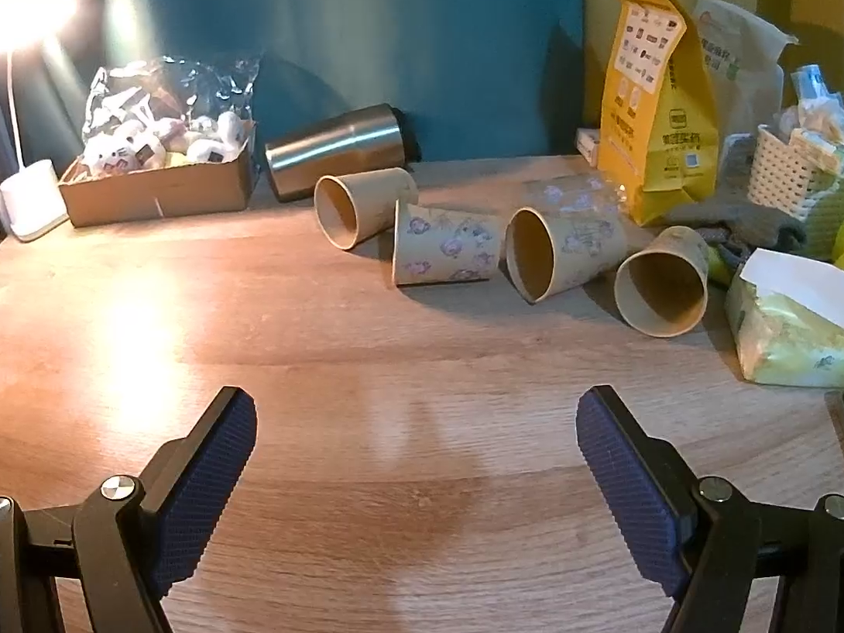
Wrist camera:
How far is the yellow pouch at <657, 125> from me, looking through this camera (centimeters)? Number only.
40.9
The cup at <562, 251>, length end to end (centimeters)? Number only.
10.5
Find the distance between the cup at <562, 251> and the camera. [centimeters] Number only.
34.3
